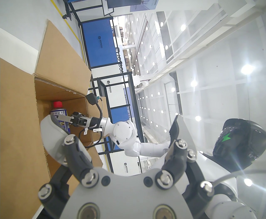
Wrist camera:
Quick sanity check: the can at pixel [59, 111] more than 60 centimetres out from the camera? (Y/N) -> N
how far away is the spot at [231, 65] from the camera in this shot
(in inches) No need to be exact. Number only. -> 123
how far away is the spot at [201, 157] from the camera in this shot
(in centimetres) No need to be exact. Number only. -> 41
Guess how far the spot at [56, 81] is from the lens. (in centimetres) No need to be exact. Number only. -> 25
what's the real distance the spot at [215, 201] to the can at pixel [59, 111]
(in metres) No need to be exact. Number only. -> 0.65
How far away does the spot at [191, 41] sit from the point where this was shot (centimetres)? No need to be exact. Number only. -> 389
